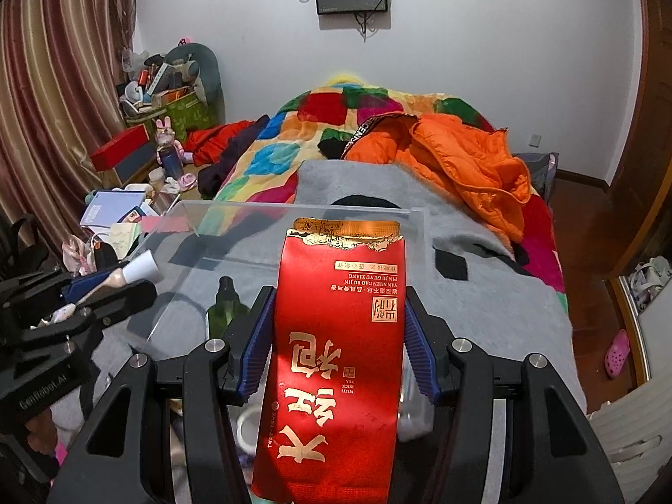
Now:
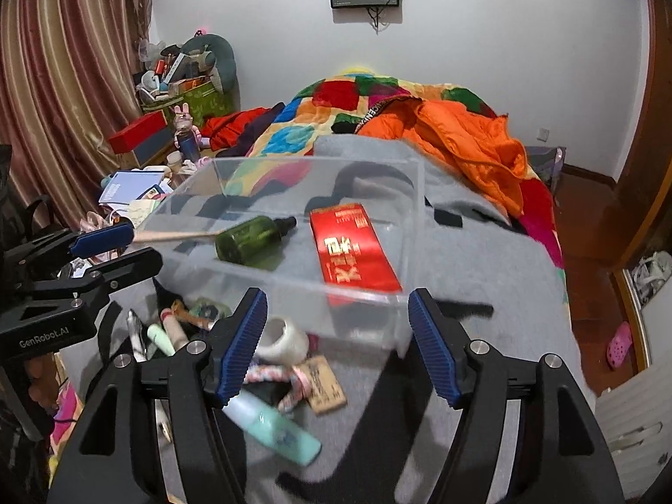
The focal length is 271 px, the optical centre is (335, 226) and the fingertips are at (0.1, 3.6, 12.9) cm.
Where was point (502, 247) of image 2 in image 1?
[509, 297]
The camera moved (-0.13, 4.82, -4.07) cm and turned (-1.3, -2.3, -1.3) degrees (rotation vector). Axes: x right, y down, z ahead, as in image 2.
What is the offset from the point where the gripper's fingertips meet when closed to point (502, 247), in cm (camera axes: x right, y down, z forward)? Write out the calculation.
Match in image 1: (509, 297)
Lens distortion: too large to triangulate
Estimated depth: about 25.1 cm
Right of the camera: about 18.1 cm
Down from the camera: about 2.3 cm
From the fingertips = (right, down, depth) - fingertips = (18.1, 2.3, 25.1) - (0.1, 3.6, 12.9) = (18.0, -1.3, 12.2) cm
Between the fingers? no
